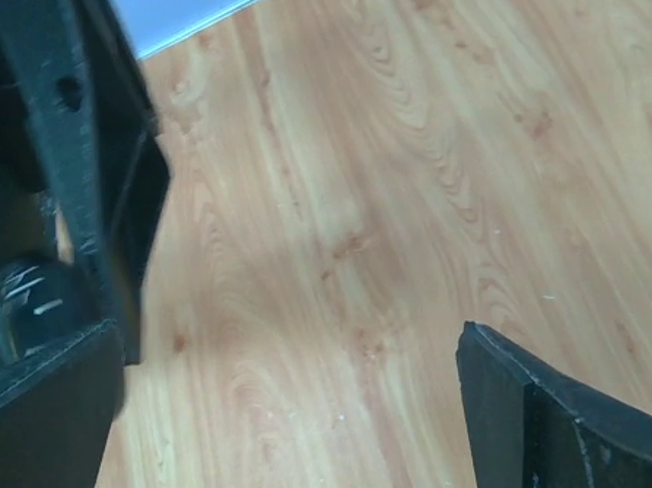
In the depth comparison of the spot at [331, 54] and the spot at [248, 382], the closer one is the spot at [248, 382].
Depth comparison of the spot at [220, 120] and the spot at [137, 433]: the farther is the spot at [220, 120].
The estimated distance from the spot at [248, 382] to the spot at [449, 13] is thirty-eight centimetres.
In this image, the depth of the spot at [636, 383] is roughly forty-one centimetres.
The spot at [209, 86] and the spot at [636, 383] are forty-eight centimetres apart.
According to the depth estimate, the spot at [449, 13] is fifty-nine centimetres from the camera.
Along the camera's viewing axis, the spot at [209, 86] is sixty-five centimetres out.
